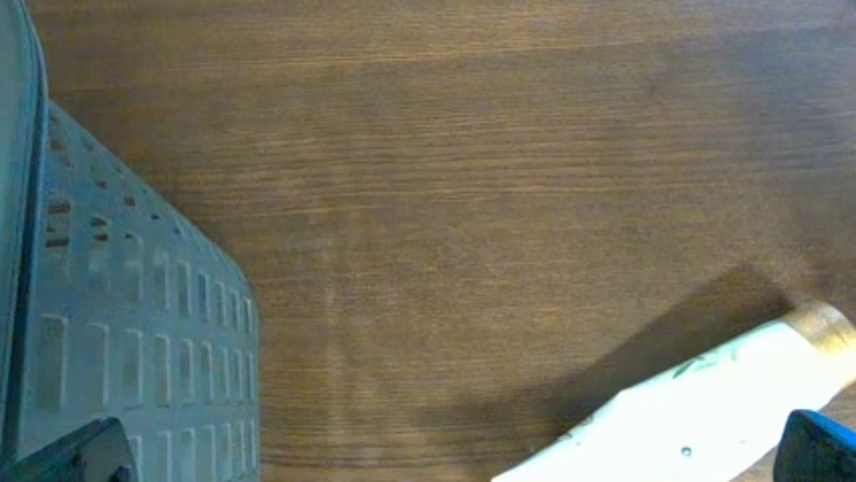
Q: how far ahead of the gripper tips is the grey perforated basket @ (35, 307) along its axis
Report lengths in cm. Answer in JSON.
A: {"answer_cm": 5.4}
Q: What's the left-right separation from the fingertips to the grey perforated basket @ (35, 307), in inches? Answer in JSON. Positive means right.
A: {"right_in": -3.8}
